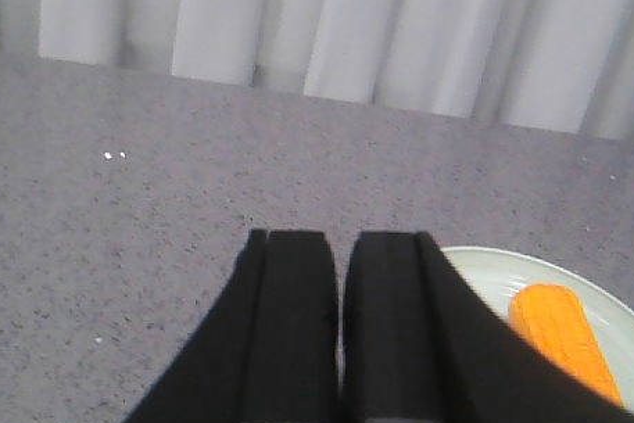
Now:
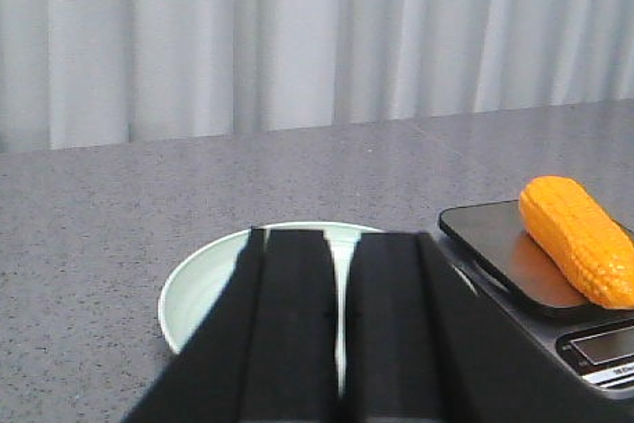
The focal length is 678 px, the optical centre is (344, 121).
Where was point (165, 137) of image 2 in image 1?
[404, 105]
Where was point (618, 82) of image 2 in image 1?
out of view
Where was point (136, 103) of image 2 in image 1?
[386, 66]
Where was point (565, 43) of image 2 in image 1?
out of view
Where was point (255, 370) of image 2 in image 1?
on the gripper
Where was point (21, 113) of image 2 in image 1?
[285, 52]
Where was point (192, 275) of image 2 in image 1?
hidden
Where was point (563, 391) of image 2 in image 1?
on the gripper
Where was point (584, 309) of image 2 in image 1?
out of view
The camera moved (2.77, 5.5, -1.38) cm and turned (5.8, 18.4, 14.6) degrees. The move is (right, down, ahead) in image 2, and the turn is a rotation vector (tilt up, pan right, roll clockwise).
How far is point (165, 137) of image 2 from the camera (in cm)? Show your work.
In image 1: (404, 105)
Lens distortion: small
Corrected for the turn = (404, 105) rotated by (-5.8, -18.4, -14.6) degrees = (188, 187)
Parallax in y = 187 - 137 = 50 px
Pixels from centre = 187 - 121 = 66 px
Depth = (focal length * move down - pixels from centre * move ahead) / parallax = (678 * 5.5 - 66 * (-1.38)) / 50 = (3729 - (-91.08)) / 50 = 3820.08 / 50 = 76.4 cm
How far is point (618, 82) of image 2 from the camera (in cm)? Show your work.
In image 1: out of view, so can't triangulate
Depth ~ 102.8 cm
